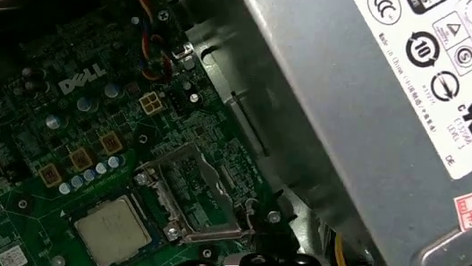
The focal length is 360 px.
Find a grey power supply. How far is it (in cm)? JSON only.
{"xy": [374, 81], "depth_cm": 6.7}
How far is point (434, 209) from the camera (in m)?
0.067
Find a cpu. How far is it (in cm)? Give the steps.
Position in the image: (112, 231)
Edge pixels: (98, 206), (128, 260)
Apparent size = sqrt((128 - 98)^2 + (260 - 206)^2) = 62 px
Actual size ≈ 3.5 cm
Depth = focal length * actual size / apparent size = 360 * 3.5 / 62 = 20.3 cm
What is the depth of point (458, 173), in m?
0.068
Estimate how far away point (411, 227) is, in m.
0.067
